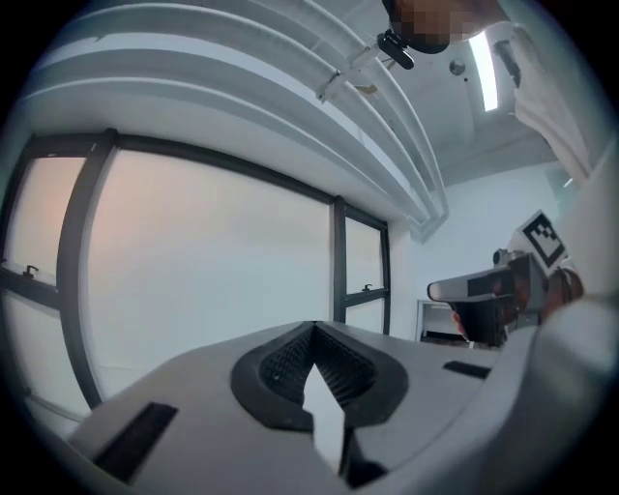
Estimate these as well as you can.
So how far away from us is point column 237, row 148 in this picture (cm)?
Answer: roughly 68.2 centimeters
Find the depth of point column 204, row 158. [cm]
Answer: roughly 65.0 centimeters
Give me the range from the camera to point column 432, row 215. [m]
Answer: roughly 1.972 meters
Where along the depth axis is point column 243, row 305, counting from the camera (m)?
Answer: roughly 0.736 meters
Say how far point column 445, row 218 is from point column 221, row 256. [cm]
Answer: roughly 301.2 centimeters
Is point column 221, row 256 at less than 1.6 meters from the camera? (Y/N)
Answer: Y
